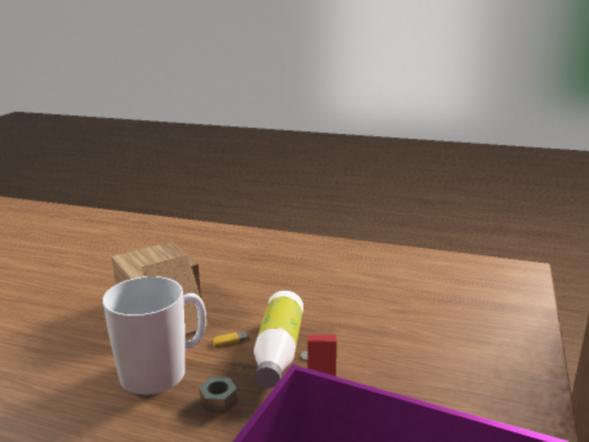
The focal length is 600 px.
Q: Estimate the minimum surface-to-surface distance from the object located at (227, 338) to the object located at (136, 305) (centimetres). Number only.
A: 3.6
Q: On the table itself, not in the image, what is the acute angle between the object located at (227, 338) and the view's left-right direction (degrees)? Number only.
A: 21
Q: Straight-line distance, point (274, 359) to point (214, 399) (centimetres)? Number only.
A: 8.6
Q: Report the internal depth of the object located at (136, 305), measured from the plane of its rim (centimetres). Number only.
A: 10.8
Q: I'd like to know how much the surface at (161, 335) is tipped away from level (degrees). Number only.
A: 88
